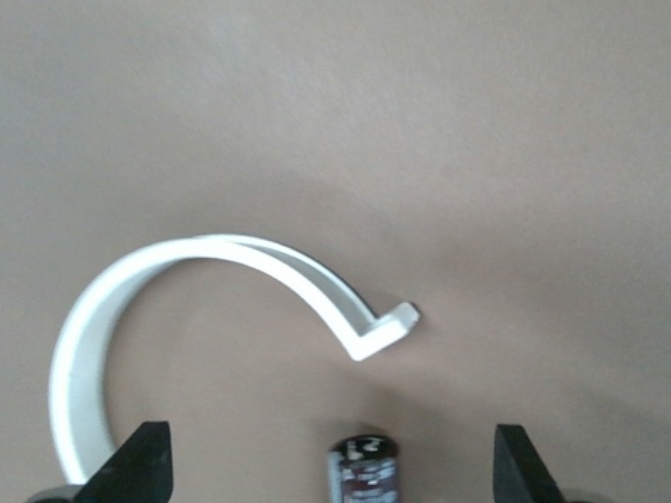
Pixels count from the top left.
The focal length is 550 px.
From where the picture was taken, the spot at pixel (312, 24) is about 23 centimeters away.
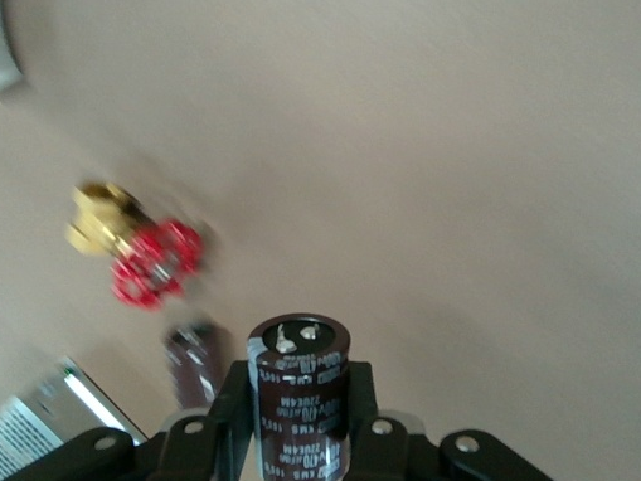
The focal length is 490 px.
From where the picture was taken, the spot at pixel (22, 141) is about 29 centimeters away.
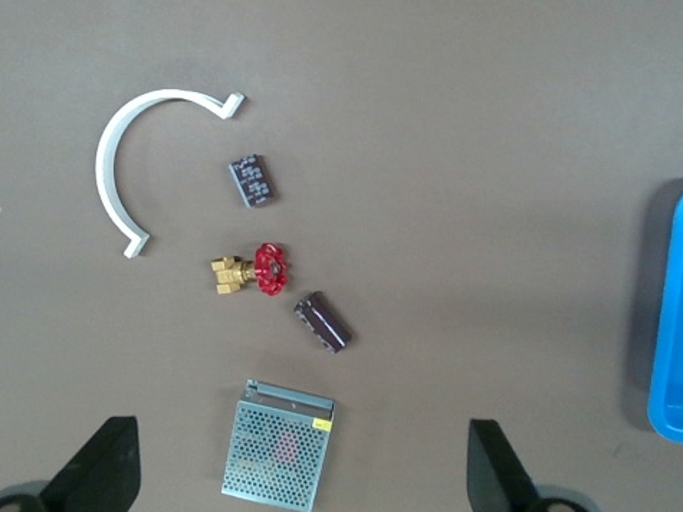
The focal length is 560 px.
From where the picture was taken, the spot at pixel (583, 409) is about 59 centimeters away.
